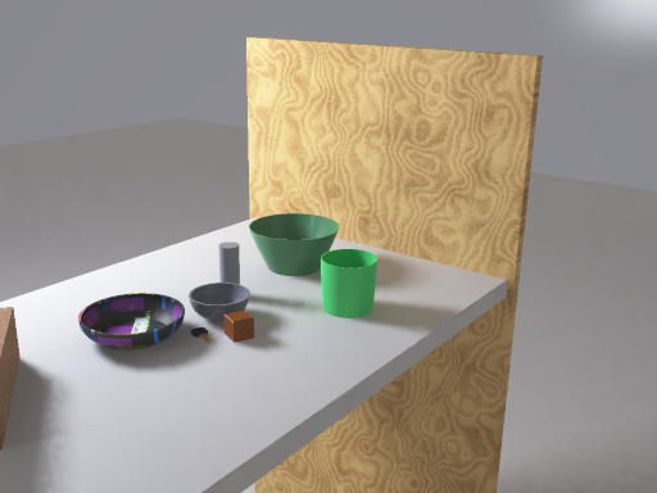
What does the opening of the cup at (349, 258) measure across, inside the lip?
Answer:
7.4cm
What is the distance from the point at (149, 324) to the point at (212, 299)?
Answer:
9.6cm
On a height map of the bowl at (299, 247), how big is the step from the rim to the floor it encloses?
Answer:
6.5cm
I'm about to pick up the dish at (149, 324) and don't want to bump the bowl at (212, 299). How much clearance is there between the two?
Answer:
1.4cm
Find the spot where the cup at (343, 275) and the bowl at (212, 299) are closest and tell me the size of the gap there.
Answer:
9.8cm
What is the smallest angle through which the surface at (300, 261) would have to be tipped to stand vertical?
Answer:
25 deg
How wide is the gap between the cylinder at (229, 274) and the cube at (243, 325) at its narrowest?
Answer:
10.3cm
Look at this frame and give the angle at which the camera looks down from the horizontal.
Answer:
19 deg
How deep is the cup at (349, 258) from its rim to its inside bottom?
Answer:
6.9cm
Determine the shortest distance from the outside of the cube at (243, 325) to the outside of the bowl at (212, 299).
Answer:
1.4cm
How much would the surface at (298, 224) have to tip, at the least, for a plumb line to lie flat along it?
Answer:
21 deg
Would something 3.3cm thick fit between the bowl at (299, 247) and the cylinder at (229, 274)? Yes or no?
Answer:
yes
